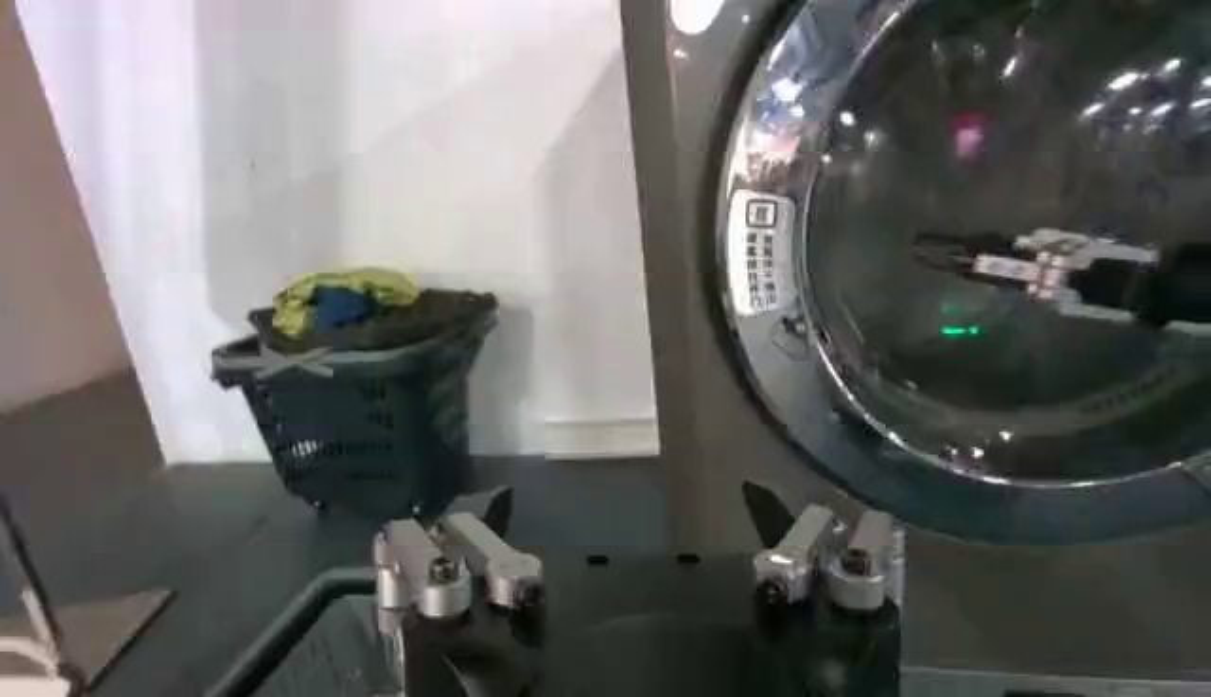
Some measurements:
<question>I'd like to know the width of the white sticker at x=759, y=211. [millimeters] Tell me briefly.</question>
<answer>The white sticker at x=759, y=211: about 53 millimetres.</answer>
<question>Figure out the length of the white sticker at x=759, y=211. [millimeters] Answer in a sentence.</question>
<answer>It comes to about 97 millimetres.</answer>
